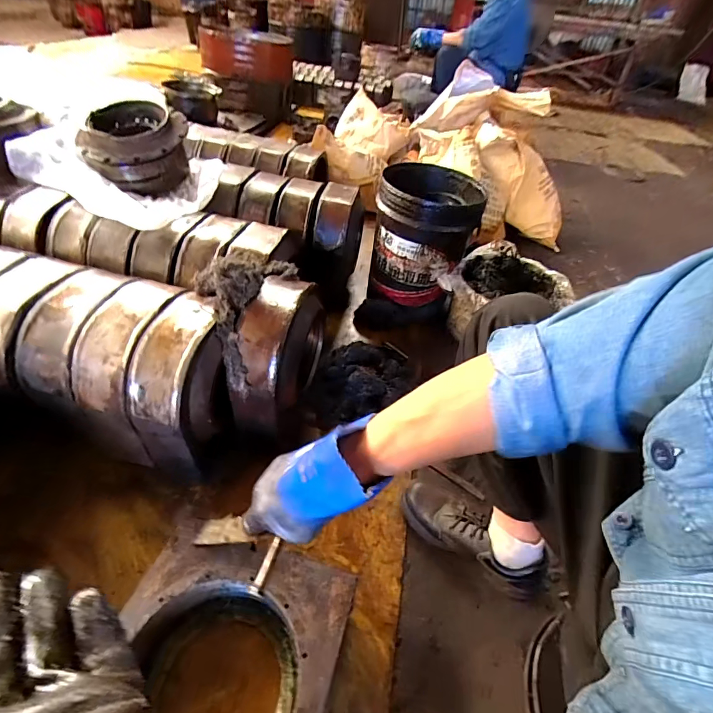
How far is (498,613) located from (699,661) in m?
0.525

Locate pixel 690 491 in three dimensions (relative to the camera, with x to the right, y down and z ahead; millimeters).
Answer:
(197, 80, 228)

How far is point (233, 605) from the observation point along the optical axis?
23.61 inches

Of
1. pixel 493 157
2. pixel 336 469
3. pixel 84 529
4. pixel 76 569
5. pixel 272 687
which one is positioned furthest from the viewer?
pixel 493 157

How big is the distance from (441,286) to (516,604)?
2.537 feet

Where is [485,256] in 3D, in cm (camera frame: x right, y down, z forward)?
(39.3, -30.5, 118.0)

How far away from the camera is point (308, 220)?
104.8cm

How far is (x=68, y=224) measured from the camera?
87.3 cm

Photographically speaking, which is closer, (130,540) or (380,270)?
(130,540)

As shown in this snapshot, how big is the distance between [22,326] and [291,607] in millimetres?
620

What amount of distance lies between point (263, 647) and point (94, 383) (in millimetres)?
495

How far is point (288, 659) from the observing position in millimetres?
569

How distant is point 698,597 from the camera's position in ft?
0.741

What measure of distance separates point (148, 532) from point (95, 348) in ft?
1.124

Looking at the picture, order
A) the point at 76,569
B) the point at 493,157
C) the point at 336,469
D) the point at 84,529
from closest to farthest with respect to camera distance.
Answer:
the point at 336,469 → the point at 76,569 → the point at 84,529 → the point at 493,157

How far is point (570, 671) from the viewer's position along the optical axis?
433 mm

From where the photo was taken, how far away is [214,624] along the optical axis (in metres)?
0.599

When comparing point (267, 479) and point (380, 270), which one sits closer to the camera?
point (267, 479)

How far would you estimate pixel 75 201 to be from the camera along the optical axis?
0.870 metres

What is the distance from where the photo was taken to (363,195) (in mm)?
1628

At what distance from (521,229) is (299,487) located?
63.64 inches

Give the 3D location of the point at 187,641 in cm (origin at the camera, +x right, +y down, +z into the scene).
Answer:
(-25.2, 42.6, 57.8)

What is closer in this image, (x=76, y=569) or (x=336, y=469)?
(x=336, y=469)
